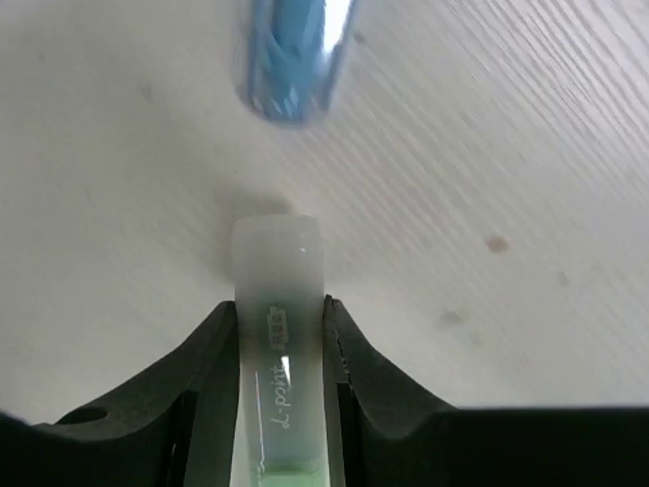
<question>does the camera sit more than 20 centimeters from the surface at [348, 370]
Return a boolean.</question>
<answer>False</answer>
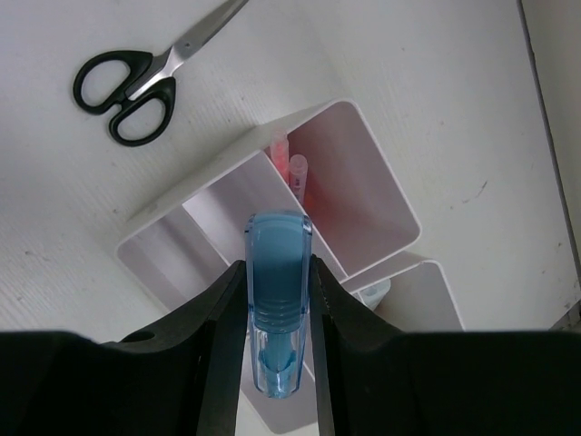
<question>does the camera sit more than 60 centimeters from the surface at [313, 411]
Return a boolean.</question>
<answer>False</answer>
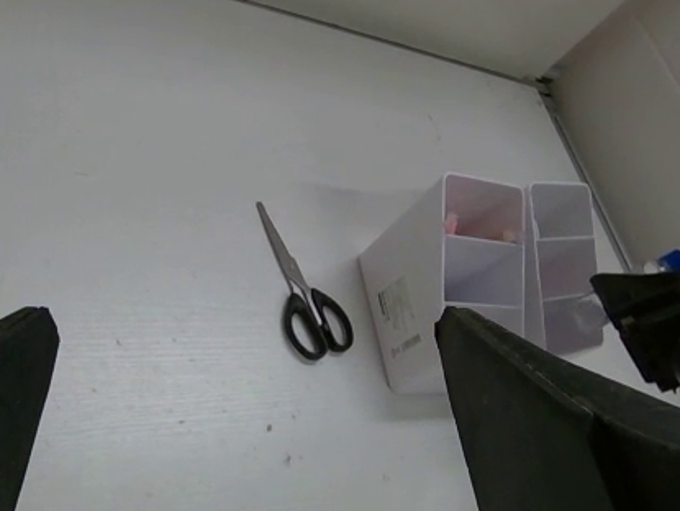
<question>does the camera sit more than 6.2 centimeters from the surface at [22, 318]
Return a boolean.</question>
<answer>True</answer>
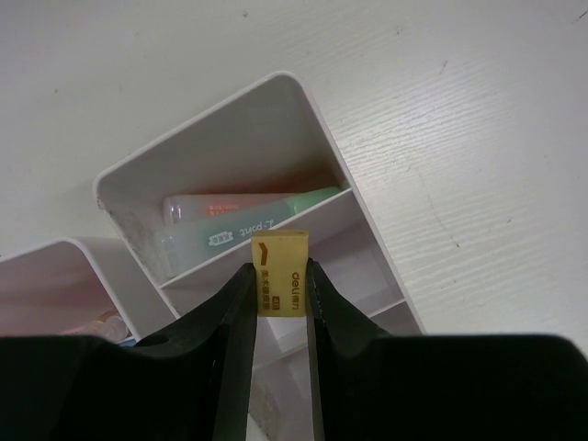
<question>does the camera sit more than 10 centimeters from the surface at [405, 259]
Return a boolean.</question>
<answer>True</answer>
